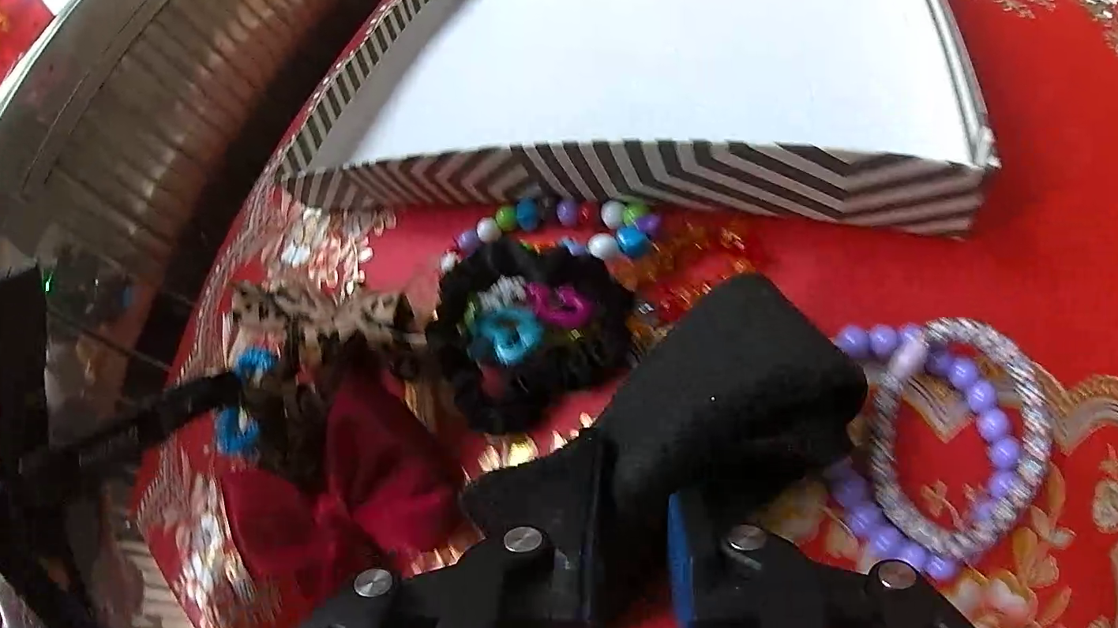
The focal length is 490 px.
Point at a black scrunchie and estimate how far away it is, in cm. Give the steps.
Pixel: (557, 368)
Opposite edges: (479, 248), (570, 391)
Size in the image = sqrt((570 - 479)**2 + (391 - 248)**2) = 169 px
Actual size ~ 5.2 cm
Distance from the camera = focal length * actual size / size in the image = 490 * 5.2 / 169 = 15.1 cm
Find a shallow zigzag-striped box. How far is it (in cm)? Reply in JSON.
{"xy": [759, 55], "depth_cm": 18.5}
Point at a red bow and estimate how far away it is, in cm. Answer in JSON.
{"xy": [386, 500], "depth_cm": 14.2}
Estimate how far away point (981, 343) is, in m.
0.10
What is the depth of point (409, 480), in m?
0.14
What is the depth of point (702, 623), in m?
0.06
